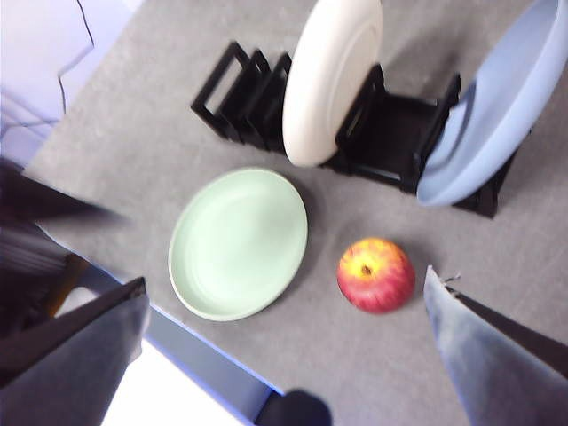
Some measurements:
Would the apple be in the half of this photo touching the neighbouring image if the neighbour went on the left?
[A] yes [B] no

B

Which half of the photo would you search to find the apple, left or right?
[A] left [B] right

B

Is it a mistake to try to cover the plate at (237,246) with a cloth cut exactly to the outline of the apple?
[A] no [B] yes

B

